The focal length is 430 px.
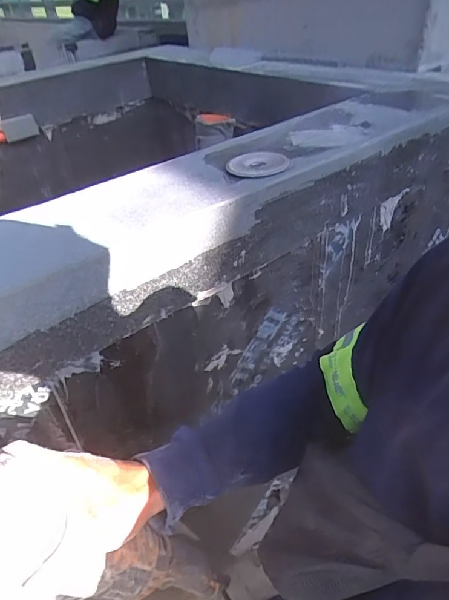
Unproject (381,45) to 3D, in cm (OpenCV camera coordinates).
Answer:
(39.1, -63.3, 106.0)

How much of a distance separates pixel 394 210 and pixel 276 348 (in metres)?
0.390

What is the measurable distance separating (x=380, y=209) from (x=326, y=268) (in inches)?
6.45

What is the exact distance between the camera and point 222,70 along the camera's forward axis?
127.3cm

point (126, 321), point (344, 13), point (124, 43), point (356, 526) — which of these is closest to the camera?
point (356, 526)

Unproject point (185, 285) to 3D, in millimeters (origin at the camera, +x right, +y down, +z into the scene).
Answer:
(-57, -21, 629)

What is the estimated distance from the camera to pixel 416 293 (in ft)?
0.953

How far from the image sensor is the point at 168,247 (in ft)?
1.870

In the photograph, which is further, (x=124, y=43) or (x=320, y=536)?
(x=124, y=43)

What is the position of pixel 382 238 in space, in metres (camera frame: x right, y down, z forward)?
(0.347, -0.136, 0.938)

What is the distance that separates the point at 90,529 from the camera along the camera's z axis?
1.019 feet

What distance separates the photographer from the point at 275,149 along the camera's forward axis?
70.9cm

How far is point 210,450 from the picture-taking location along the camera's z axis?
0.375 m

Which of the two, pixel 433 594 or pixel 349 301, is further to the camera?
pixel 349 301

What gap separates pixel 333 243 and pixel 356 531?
63.9cm

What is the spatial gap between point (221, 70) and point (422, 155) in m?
0.722

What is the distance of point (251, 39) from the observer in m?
1.253

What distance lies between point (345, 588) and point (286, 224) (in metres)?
0.522

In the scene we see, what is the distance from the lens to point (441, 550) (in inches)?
8.13

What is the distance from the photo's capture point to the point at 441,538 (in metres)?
0.207

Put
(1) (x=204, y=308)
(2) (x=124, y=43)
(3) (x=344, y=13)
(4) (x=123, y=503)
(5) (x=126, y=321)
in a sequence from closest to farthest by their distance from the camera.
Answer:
(4) (x=123, y=503)
(5) (x=126, y=321)
(1) (x=204, y=308)
(3) (x=344, y=13)
(2) (x=124, y=43)

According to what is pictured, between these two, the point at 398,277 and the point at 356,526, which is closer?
the point at 356,526

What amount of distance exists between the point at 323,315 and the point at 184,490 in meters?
0.642
